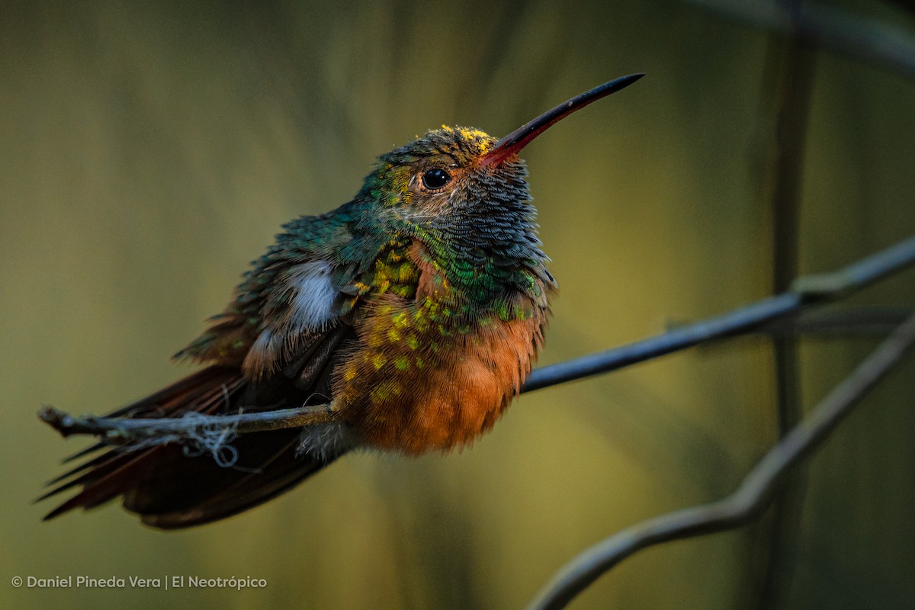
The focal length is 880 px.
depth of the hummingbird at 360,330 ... 3.6 in.
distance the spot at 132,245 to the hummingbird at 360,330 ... 1.4 in.
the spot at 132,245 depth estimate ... 4.2 in.
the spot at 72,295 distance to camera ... 3.9 in.
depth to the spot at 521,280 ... 3.8 in.
